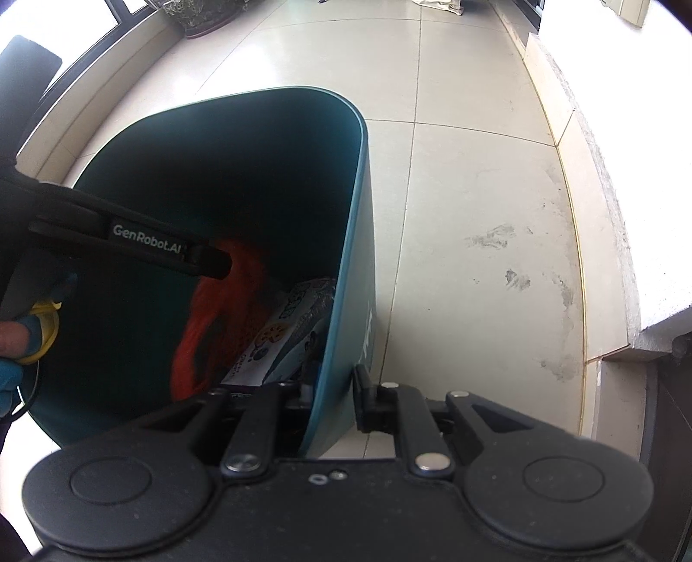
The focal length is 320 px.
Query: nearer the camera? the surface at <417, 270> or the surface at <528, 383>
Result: That would be the surface at <528, 383>.
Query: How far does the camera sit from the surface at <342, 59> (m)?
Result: 0.655 m, roughly.
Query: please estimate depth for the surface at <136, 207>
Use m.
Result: The camera is 0.206 m from the surface at <136, 207>.
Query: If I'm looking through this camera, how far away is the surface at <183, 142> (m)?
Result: Maybe 0.181 m.
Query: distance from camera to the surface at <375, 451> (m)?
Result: It's about 0.345 m away.
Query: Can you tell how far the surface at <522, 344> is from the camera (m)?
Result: It's 0.370 m away.
